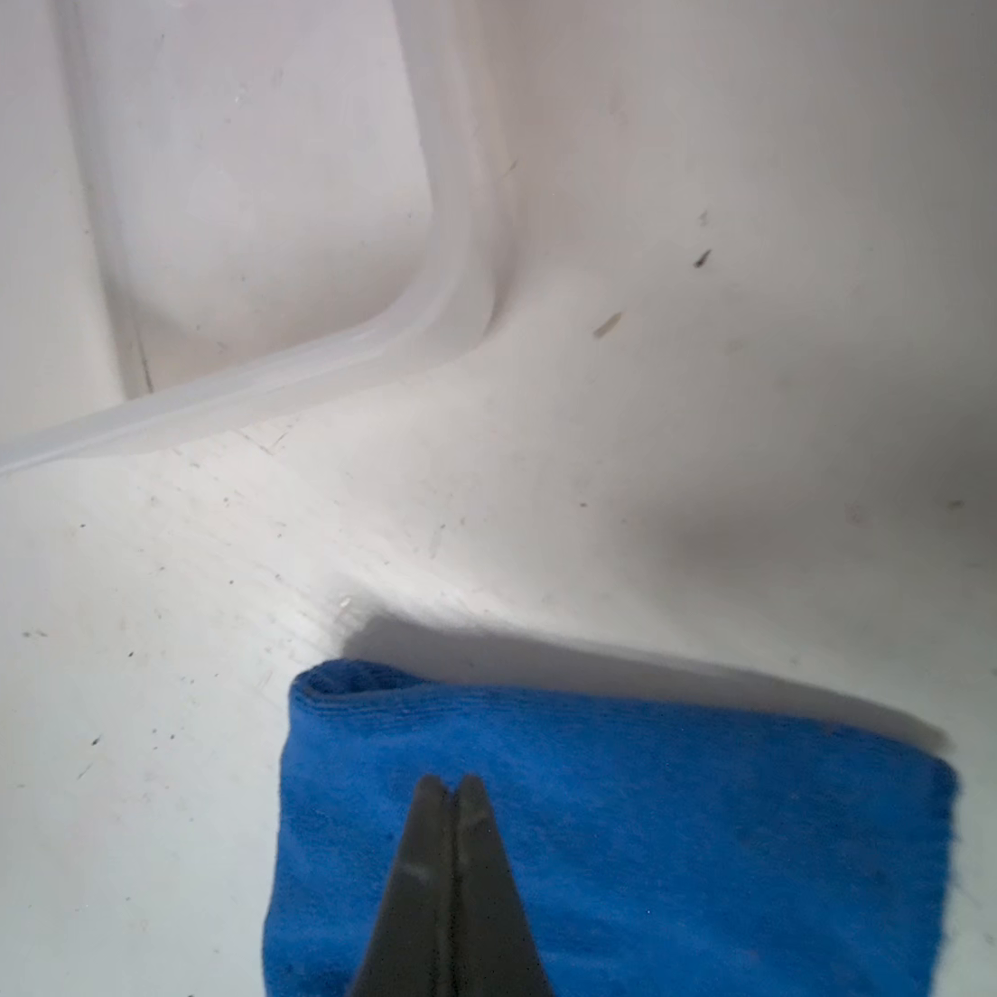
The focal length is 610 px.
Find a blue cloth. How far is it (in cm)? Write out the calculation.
Pixel: (654, 841)
Edge pixels: (280, 829), (943, 897)
Apparent size = √((943 - 280)² + (897 - 829)²) = 666 px
True size ≈ 16.3 cm
Distance from the camera = focal length × true size / apparent size = 610 × 16.3 / 666 = 14.9 cm
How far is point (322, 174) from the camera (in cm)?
17.4
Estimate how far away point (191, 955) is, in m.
0.194
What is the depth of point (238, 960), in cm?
18.9
